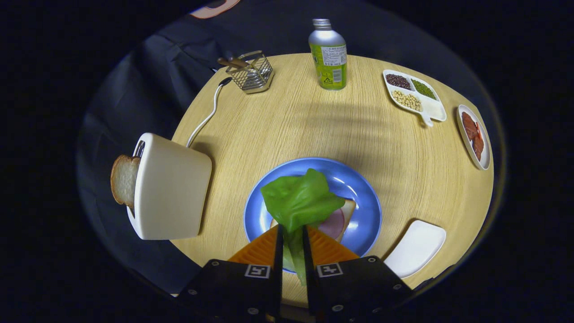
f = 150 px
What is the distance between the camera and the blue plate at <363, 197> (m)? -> 0.191
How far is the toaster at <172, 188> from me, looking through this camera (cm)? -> 19.4
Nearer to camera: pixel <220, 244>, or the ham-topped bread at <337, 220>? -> ham-topped bread at <337, 220>
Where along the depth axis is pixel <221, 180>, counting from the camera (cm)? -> 29.0
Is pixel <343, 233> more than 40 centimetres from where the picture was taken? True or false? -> false
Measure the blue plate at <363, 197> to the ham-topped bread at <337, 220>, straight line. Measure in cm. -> 5.4
